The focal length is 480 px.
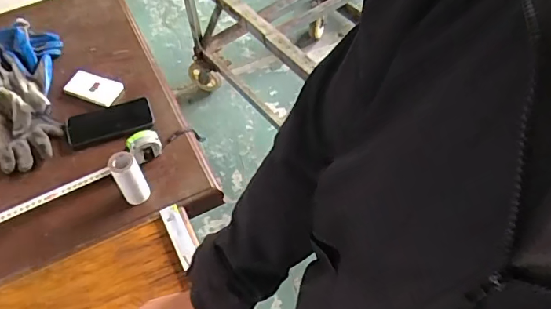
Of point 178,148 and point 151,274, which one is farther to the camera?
point 178,148

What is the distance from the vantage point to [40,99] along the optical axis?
934 mm

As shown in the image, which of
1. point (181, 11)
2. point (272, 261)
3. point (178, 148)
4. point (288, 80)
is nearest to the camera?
point (272, 261)

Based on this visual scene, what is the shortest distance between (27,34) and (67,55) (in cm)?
9.0

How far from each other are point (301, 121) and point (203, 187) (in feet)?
1.302

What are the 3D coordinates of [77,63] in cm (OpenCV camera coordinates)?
(-41.7, -19.1, 101.6)

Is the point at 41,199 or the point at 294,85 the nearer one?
the point at 41,199

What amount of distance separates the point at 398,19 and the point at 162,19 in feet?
6.964

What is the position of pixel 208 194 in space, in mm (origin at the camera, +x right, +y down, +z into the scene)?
(-115, 68, 831)

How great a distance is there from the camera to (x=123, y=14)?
108.4cm

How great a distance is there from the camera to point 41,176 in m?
0.842

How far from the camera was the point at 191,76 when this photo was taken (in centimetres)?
190.3

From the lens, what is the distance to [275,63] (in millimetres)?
2018

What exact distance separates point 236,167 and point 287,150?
128.8cm

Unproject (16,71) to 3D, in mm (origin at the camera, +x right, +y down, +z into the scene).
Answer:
(-517, -166, 966)

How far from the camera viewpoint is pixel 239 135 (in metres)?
1.837

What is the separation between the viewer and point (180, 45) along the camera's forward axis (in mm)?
2104

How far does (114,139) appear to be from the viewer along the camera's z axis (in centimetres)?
88.5

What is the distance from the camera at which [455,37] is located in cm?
25.2

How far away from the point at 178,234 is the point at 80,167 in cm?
22.6

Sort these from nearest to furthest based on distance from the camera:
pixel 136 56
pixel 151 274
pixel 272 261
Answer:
pixel 272 261 → pixel 151 274 → pixel 136 56

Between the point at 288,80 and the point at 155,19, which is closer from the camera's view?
the point at 288,80

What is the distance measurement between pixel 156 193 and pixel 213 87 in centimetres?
115.1
